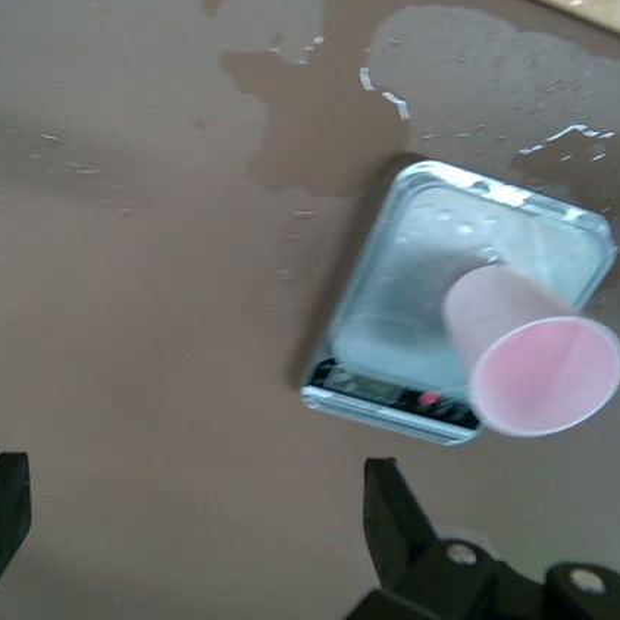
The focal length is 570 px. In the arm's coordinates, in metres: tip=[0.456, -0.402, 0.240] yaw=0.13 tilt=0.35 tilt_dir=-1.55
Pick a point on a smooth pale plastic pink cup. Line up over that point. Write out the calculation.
Smooth pale plastic pink cup: at (538, 385)
Going straight down, the gripper lands at: (231, 209)
Gap right in the image ≈ 0.169 m
Gap up in the image ≈ -0.061 m
Image right, in the arm's axes = (cos(yaw), sin(yaw)) = (cos(0.13), sin(0.13)) = (0.992, 0.130)
Image up, in the arm's axes = (-sin(yaw), cos(yaw)) = (-0.130, 0.992)
Move = gap right × image right + gap up × image up = 0.169 × (0.992, 0.130) + (-0.061) × (-0.130, 0.992) = (0.176, -0.039) m
New position = tip + move = (0.456, -0.402) + (0.176, -0.039) = (0.632, -0.441) m
Distance to move = √(0.176² + (-0.039)²) = 0.180 m
Lined up before moving (within 0.02 m)? 0.180 ≥ 0.02, so no
